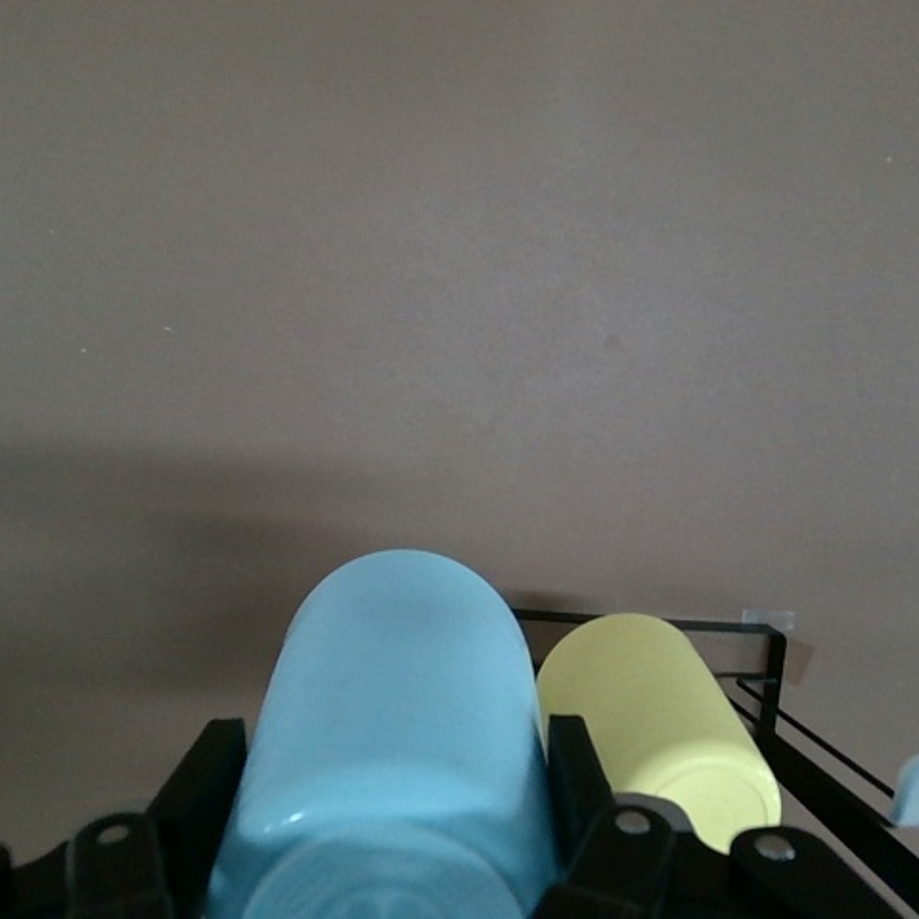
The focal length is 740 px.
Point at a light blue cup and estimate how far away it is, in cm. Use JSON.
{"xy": [393, 803], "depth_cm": 11.5}
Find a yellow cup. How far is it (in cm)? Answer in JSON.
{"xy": [671, 738], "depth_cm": 23.8}
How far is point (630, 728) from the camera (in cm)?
24.6
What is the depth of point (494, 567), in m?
0.39
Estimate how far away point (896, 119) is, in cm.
38.6
